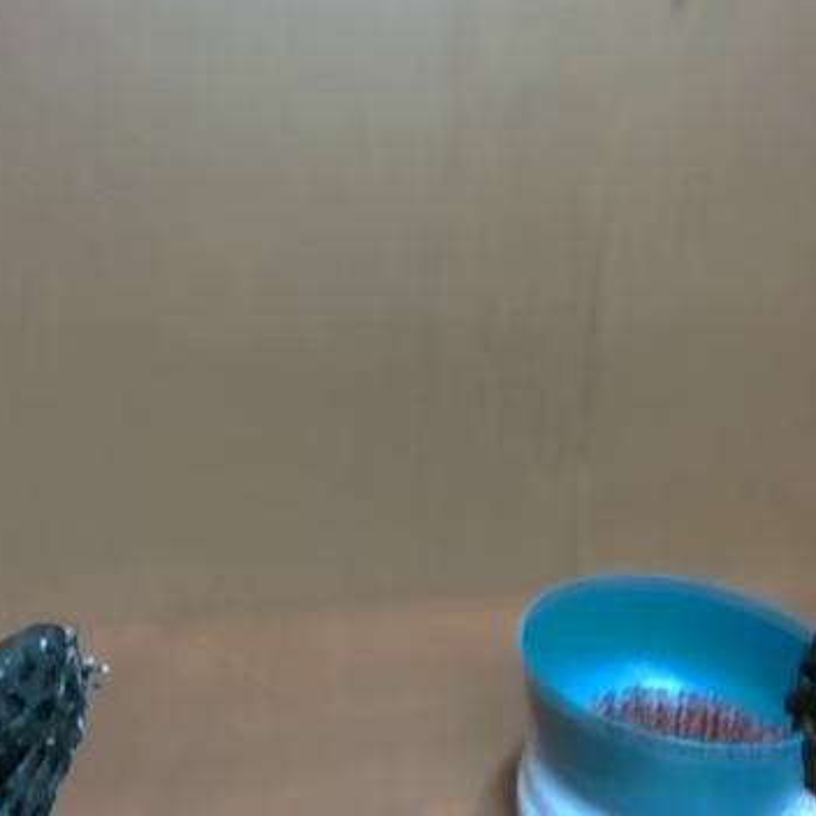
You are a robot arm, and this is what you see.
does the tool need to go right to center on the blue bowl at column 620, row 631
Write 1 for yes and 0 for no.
1
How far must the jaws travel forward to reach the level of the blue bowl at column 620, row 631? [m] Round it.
approx. 0.29 metres
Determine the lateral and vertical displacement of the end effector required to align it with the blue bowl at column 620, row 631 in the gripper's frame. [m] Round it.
0.11 metres to the right, 0.27 metres down
